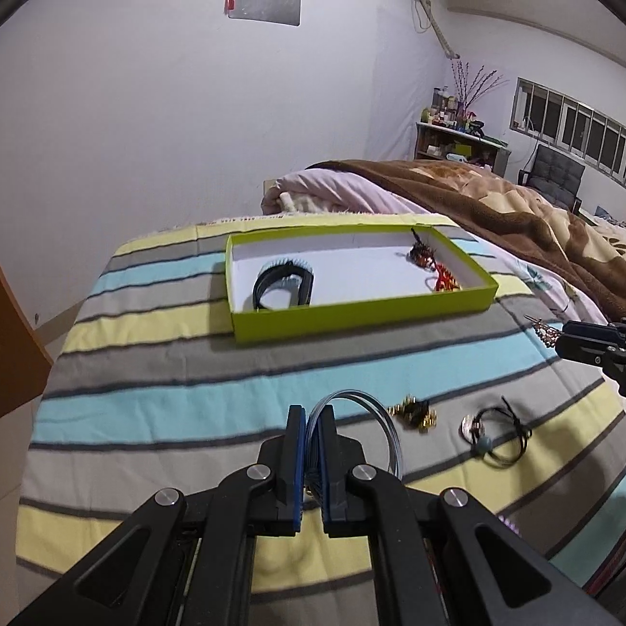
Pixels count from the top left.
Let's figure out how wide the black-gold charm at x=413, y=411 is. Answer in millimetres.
I'd say 21 millimetres.

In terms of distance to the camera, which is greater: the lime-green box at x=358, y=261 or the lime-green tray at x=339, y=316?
The lime-green box, it's more distant.

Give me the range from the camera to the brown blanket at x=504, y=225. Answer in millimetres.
It's roughly 606 millimetres from the lens.

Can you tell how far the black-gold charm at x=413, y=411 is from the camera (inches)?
About 7.7 inches from the camera.

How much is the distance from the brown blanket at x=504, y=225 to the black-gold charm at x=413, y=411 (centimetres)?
It comes to 68.0 centimetres.

